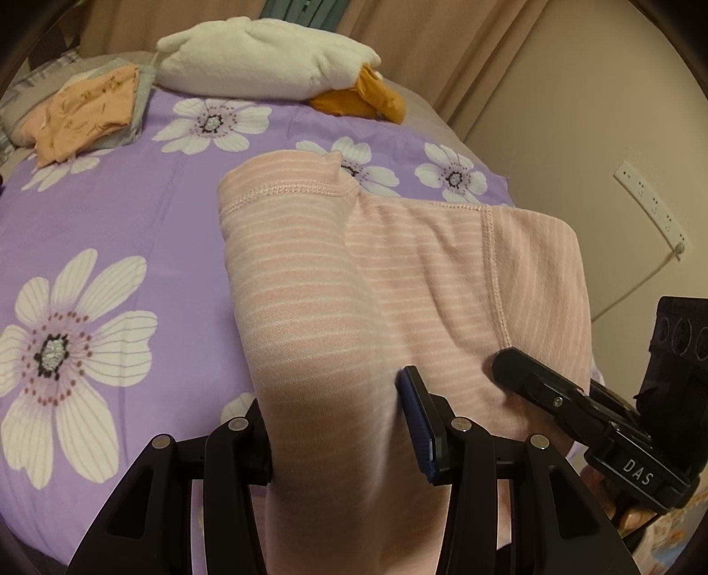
Between the orange beak at (380, 96) and the point at (533, 201), what's the distance in millimeters? Leave out the unit. 893
Between the point at (245, 265) and the point at (254, 304), what's the distance in millimeters? Leave out the unit. 15
Between the point at (265, 226) and the point at (485, 400), what's the distance in millimeters? Leave out the unit. 125
Between the point at (275, 422) and the point at (559, 358), what's the distance in millimeters? Leave out the unit. 130
